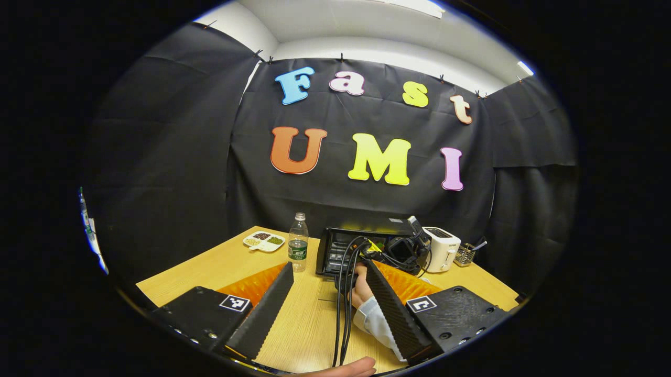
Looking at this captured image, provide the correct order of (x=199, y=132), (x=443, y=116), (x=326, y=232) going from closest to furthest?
(x=326, y=232), (x=199, y=132), (x=443, y=116)

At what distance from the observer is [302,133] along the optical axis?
854 millimetres

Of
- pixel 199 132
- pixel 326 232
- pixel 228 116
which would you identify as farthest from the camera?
pixel 228 116

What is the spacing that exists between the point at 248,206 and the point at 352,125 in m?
0.775

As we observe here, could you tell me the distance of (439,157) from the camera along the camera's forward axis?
83.8 centimetres

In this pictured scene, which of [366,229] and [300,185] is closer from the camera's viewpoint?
[366,229]

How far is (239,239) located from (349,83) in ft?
3.702

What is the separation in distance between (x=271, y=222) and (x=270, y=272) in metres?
0.816

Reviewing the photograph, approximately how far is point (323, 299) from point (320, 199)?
585 millimetres

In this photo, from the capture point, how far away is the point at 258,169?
0.839 m

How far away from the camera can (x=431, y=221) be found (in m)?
0.838

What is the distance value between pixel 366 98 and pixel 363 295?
104.6 cm

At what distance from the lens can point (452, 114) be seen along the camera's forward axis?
32.52 inches

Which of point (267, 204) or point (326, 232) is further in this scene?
point (267, 204)

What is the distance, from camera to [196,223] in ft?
2.026

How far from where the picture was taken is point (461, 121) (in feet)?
2.690

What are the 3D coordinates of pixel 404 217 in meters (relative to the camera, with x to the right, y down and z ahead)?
(0.388, 0.163, 0.851)

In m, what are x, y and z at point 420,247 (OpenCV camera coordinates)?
(0.230, 0.171, 0.379)

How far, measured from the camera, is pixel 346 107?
2.797 ft

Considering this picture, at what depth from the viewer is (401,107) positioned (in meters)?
0.844

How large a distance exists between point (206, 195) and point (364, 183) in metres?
0.836

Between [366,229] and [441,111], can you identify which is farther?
[441,111]

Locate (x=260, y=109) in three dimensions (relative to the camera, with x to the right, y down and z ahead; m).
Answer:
(-0.438, -0.559, 0.819)
